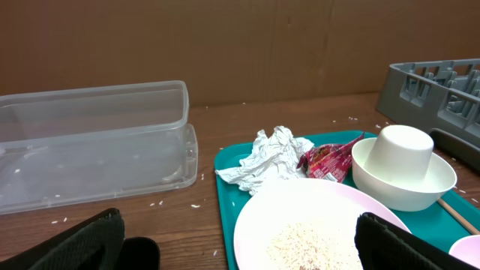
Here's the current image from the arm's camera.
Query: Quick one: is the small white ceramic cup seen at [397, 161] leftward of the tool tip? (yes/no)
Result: No
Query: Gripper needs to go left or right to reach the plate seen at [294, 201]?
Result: Right
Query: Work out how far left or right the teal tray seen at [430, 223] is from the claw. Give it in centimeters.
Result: 23.1 cm right
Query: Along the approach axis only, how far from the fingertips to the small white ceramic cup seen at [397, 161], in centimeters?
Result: About 18.1 cm
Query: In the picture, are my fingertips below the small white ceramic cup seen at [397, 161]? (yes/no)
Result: Yes
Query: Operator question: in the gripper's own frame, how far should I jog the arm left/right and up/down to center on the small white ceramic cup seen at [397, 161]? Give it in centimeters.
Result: 19.2 cm right / 8.6 cm down
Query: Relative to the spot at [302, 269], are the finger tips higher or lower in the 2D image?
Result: Higher
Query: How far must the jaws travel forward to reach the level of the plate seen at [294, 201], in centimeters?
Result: About 18.0 cm
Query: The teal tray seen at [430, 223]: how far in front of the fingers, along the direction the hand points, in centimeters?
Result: About 14.5 cm
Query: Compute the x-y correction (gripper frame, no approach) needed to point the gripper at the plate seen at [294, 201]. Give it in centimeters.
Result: 7.1 cm right / 14.7 cm down
